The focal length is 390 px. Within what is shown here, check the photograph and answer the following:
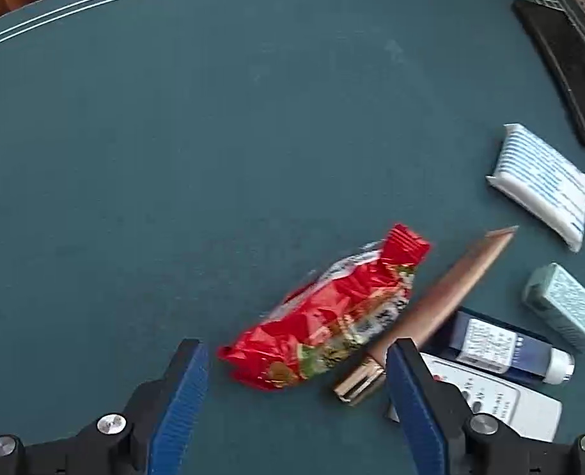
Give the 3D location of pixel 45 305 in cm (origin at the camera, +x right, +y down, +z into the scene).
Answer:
(-14.2, 3.8, 19.3)

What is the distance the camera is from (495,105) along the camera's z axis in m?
0.254

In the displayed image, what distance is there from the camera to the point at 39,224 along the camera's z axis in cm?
20.7

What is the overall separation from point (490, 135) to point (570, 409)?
19.4 cm

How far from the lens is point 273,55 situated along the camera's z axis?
252 mm

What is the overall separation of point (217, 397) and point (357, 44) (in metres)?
0.249

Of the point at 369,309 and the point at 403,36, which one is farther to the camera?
the point at 403,36

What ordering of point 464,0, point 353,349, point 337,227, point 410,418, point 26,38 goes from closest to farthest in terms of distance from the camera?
point 410,418 < point 353,349 < point 337,227 < point 26,38 < point 464,0

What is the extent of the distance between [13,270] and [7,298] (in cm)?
1.8

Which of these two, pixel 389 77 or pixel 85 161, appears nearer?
pixel 85 161

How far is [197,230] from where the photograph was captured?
0.212 metres

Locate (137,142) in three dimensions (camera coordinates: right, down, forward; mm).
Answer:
(-96, -59, 226)

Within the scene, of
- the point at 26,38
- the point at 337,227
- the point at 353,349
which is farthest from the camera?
the point at 26,38

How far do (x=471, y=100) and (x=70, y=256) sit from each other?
11.24 inches

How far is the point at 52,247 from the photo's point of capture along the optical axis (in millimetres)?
203

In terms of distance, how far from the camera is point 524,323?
0.676 ft

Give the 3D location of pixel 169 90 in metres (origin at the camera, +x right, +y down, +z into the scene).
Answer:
(-0.081, -0.097, 0.239)

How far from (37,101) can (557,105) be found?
1.339ft

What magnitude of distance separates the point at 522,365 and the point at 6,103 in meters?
0.388

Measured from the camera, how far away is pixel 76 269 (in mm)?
201

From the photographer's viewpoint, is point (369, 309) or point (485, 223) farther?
point (485, 223)

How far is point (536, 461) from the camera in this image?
62mm

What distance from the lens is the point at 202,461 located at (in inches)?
6.88
